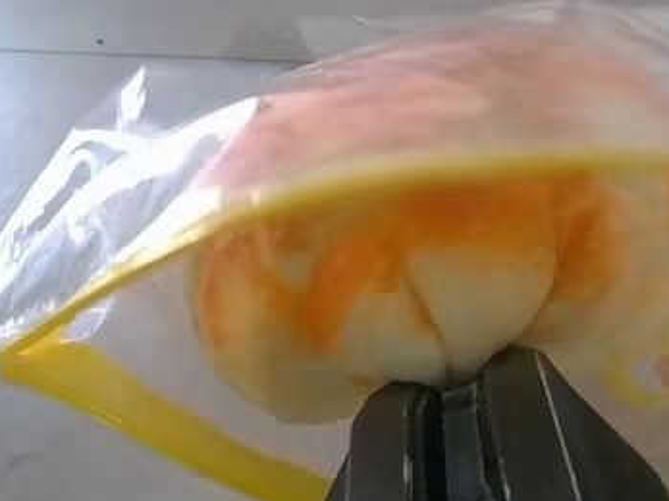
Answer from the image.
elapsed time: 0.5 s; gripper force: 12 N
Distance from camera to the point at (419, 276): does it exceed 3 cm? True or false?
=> True.
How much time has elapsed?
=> 0.5 s
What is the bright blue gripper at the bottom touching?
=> The gripper is black, not blue; it's touching a plastic package.
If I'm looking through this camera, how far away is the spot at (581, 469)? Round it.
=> Approximately 6 cm.
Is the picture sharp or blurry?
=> Blurry, especially up close.
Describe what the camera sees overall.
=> A dark gripper is up against a shiny, clear plastic package with yellow edging and orange and pale cream areas. The package fills much of the view, with a plain light grey surface behind it.
